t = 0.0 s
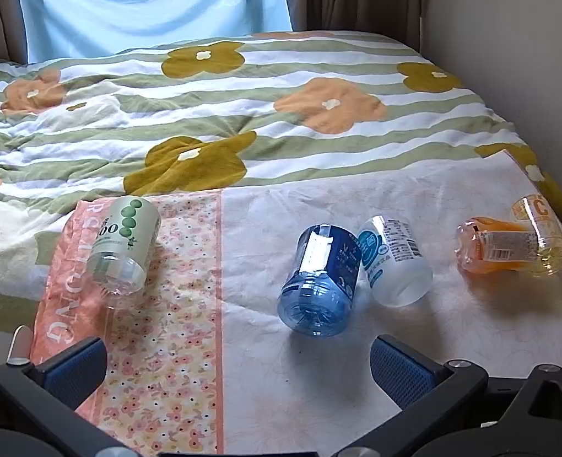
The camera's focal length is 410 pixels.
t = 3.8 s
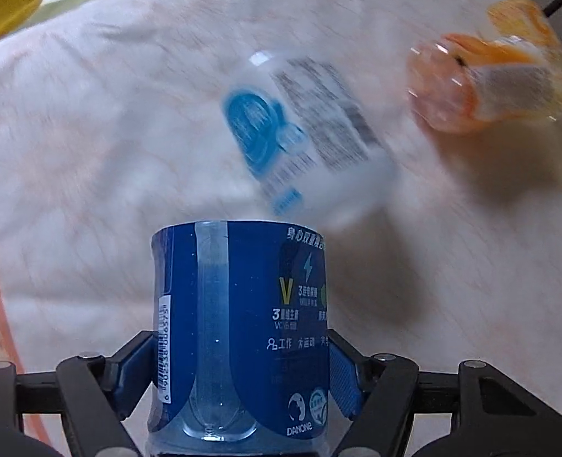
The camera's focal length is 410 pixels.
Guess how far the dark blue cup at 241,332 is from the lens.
10.7cm from the camera.

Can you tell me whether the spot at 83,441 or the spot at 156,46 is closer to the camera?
The spot at 83,441, by the look of it.

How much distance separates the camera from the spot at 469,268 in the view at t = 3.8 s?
22.0cm from the camera.

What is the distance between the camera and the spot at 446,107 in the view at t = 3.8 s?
Close to 20.9cm.

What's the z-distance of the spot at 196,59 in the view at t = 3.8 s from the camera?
Somewhere near 22.3cm.

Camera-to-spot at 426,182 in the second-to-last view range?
The camera is 52.5cm from the spot at 426,182 in the second-to-last view.

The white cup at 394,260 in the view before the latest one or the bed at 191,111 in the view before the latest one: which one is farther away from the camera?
The bed is farther.

